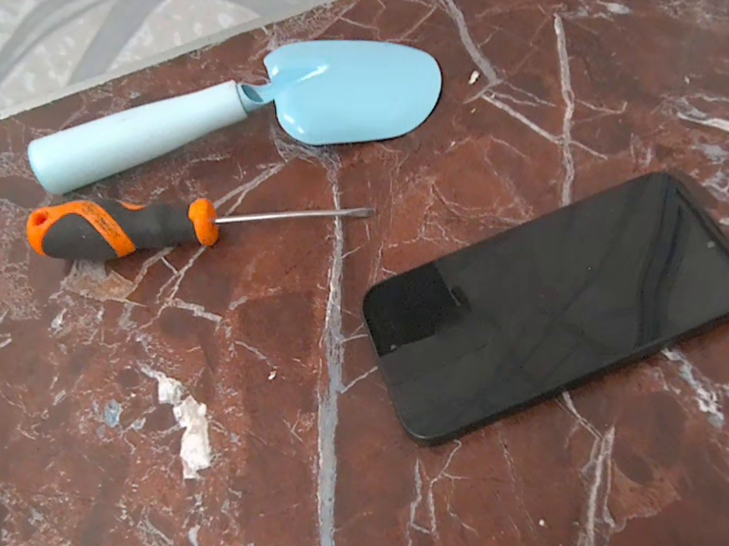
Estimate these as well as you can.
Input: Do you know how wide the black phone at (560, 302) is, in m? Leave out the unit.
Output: 0.070
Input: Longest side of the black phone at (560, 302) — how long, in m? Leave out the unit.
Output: 0.147
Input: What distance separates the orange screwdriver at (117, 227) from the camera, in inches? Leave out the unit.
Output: 11.0
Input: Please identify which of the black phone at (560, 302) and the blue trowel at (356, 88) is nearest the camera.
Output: black phone
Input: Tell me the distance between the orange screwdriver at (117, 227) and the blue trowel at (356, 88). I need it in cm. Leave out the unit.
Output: 12.7
